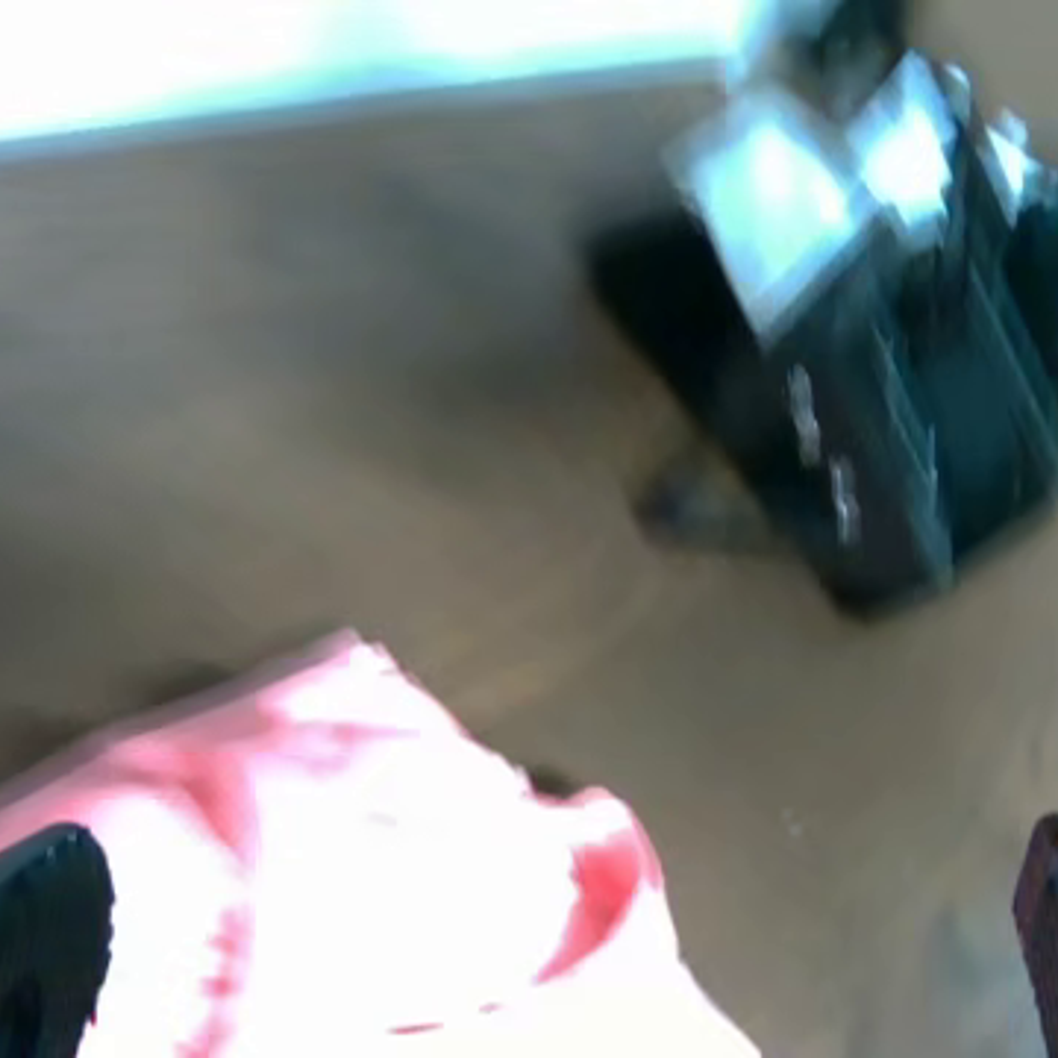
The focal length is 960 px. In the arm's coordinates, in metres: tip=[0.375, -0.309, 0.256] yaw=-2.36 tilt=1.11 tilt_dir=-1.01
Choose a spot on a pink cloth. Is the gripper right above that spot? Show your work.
Pink cloth: at (377, 906)
Spot straight below the gripper: below the picture
Error right in the picture ≈ 0.044 m
Error up in the picture ≈ 0.050 m
Picture right, in the arm's axes = (cos(yaw), sin(yaw)) = (cos(-2.36), sin(-2.36)) = (-0.710, -0.704)
Picture up, in the arm's axes = (-sin(yaw), cos(yaw)) = (0.704, -0.710)
Move = error right · picture right + error up · picture up = 0.044 · (-0.710, -0.704) + 0.050 · (0.704, -0.710) = (0.004, -0.066) m
New position = tip + move = (0.375, -0.309) + (0.004, -0.066) = (0.379, -0.375) m
Distance to move = √(0.004² + (-0.066)²) = 0.066 m
Lined up (within 0.02 m)? 0.066 ≥ 0.02, so no
